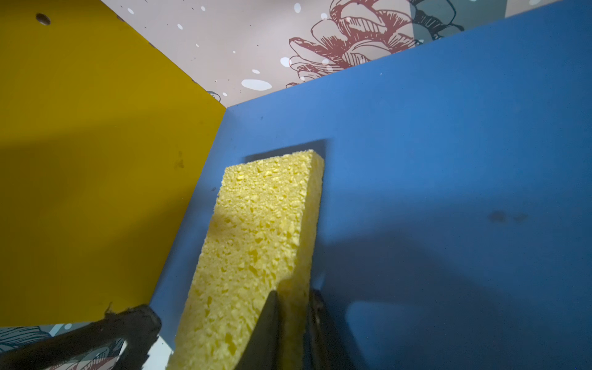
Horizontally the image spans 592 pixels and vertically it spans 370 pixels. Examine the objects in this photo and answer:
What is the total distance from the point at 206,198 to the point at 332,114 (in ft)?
0.419

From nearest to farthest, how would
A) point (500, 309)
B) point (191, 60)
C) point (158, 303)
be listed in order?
1. point (500, 309)
2. point (158, 303)
3. point (191, 60)

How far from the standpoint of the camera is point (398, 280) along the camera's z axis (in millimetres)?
85

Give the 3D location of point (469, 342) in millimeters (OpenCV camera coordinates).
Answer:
(57, 49, 68)

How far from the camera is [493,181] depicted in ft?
0.260

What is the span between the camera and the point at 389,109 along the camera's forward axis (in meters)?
0.116

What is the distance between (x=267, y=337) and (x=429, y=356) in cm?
5.6

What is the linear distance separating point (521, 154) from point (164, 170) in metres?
0.226

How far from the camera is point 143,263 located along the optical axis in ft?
0.565

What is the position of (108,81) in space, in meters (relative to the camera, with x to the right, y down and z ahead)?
(-0.136, -0.069, 0.152)

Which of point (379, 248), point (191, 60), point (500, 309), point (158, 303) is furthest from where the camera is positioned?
point (191, 60)

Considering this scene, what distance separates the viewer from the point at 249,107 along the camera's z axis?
0.671ft

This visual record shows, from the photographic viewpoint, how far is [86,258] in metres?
0.145

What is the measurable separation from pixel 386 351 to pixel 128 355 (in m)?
0.120

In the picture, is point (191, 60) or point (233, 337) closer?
point (233, 337)

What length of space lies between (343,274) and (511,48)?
122 millimetres

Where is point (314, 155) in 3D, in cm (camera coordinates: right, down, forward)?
(1.2, -1.4, 11.8)

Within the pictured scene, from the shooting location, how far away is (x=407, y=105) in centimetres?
11.1

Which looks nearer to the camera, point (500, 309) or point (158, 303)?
point (500, 309)

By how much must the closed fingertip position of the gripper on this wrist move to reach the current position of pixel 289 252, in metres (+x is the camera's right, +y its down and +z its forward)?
(-0.003, -0.020, 0.003)

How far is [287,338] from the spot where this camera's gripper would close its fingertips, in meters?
0.015

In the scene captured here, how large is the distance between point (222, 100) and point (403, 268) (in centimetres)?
50.9

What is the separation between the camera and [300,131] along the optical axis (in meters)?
0.151

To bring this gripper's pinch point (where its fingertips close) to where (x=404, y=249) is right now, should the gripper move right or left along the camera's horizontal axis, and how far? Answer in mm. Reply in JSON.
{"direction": "right", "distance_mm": 46}

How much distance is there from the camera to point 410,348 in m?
0.075

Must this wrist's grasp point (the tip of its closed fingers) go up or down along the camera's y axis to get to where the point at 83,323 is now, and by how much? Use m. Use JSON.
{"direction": "down", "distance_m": 0.042}

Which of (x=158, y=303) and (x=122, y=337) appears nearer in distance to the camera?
(x=122, y=337)
